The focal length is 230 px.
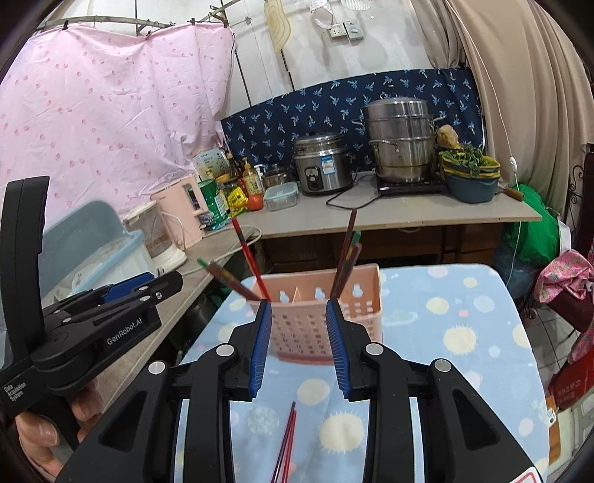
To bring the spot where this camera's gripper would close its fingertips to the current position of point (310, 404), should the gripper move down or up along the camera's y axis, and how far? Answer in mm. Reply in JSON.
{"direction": "down", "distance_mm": 196}

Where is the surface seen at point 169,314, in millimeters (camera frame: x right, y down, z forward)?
(-303, 151, 464)

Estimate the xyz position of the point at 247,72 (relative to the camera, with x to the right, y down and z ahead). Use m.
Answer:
(-0.308, -1.074, 1.064)

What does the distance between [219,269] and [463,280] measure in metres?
0.479

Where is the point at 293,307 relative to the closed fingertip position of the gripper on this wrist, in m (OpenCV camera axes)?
(-0.008, 0.038, 0.163)

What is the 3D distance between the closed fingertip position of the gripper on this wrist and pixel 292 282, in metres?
0.226

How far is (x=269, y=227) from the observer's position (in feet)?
2.738

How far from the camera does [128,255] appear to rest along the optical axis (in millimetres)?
419

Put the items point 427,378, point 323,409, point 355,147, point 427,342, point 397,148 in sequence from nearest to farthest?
point 427,378, point 323,409, point 427,342, point 397,148, point 355,147

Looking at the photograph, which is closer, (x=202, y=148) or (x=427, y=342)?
(x=427, y=342)

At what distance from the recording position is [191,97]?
2.951 ft

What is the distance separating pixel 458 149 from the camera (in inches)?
28.54

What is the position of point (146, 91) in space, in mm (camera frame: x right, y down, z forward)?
(-682, -710, 673)

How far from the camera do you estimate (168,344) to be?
2.270 ft

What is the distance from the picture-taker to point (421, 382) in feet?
0.205

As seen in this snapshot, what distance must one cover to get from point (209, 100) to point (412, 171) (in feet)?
3.586

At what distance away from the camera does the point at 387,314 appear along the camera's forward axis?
1.323ft

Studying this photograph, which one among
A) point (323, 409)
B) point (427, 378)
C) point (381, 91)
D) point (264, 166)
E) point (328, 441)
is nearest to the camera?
point (427, 378)

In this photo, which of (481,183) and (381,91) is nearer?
(481,183)

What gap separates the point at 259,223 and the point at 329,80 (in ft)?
2.928

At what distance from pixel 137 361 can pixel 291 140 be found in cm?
121.1

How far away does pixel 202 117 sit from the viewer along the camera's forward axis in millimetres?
1010

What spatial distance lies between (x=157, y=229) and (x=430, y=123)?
1055mm

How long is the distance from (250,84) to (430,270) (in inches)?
53.74

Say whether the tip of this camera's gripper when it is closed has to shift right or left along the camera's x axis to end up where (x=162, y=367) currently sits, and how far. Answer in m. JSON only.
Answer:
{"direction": "left", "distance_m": 0.049}

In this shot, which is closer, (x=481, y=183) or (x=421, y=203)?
(x=481, y=183)

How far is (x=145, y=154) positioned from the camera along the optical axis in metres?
0.727
